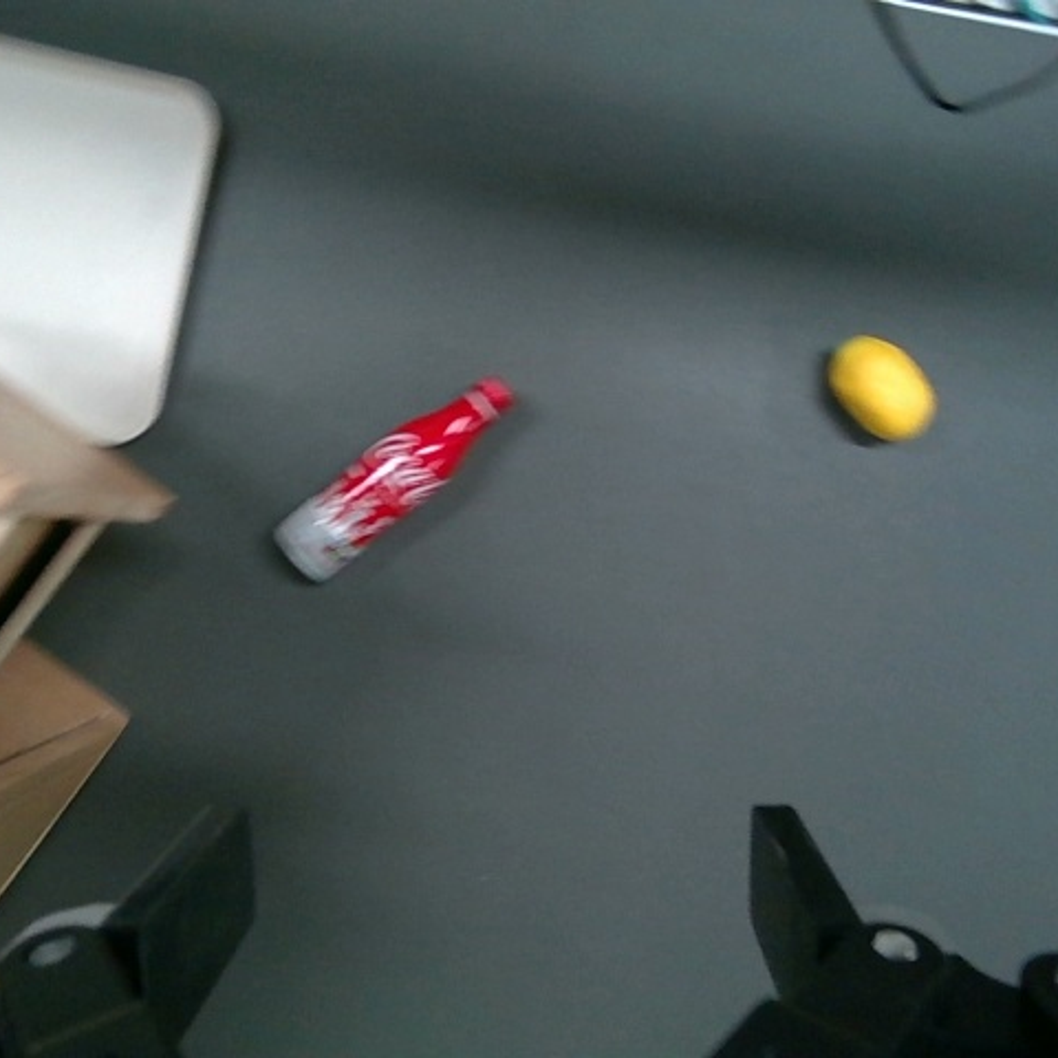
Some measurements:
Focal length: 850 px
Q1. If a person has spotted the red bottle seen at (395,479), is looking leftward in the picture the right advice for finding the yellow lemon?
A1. no

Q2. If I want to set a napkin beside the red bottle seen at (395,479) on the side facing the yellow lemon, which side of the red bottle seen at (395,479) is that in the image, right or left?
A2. right

